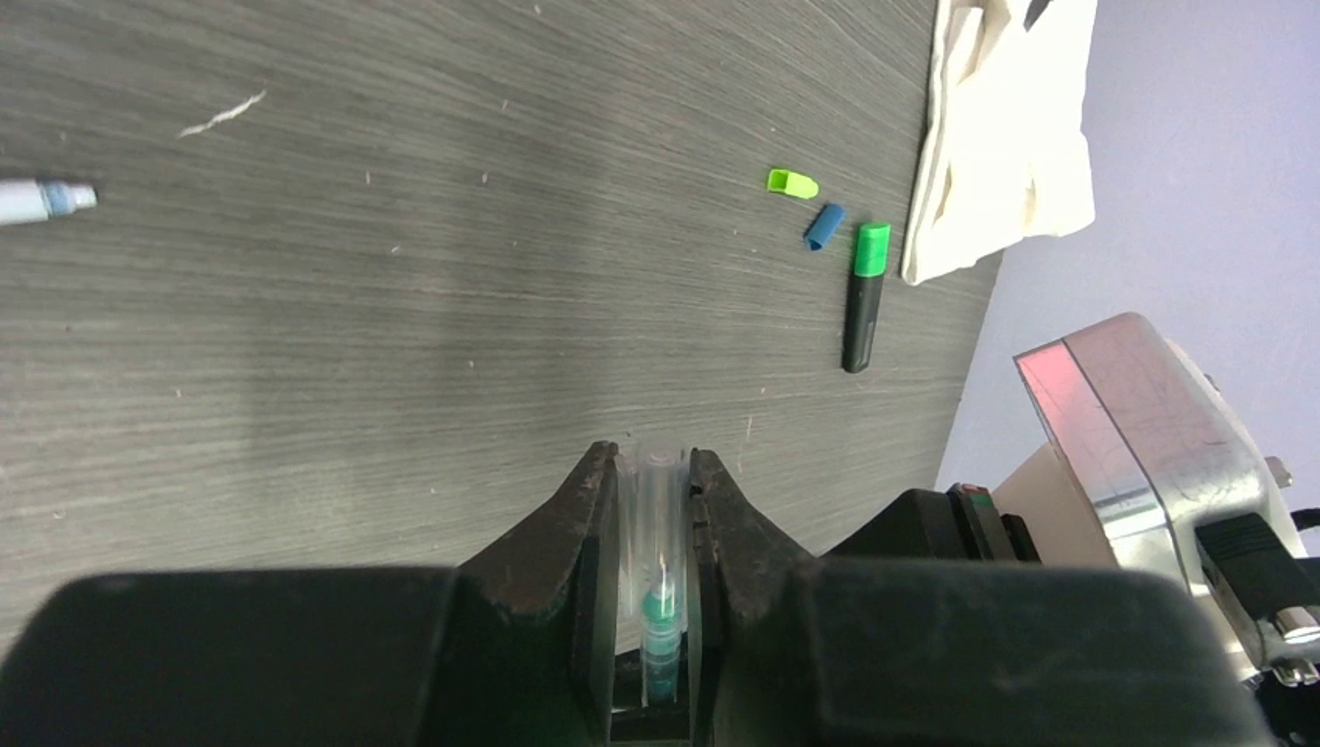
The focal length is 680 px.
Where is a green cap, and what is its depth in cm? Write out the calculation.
Location: (872, 234)
Edge pixels: (869, 275), (874, 223)
Apparent size = √((874 − 869)² + (275 − 223)²) = 52 px
Physical size ≈ 3.4 cm
Distance from the camera = focal length × physical size / apparent size = 680 × 3.4 / 52 = 44.5 cm
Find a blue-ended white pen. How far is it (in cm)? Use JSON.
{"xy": [35, 201], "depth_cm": 15.6}
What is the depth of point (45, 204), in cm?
15.8
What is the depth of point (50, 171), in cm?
16.2
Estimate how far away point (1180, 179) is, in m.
0.603
